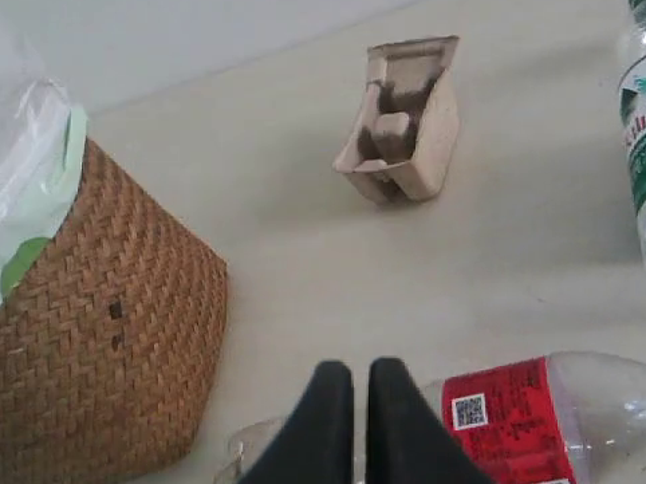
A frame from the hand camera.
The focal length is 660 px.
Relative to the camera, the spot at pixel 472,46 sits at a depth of 53.0 cm.
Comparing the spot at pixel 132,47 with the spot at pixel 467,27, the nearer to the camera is the spot at pixel 467,27.
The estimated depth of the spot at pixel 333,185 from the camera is 50.9 cm.
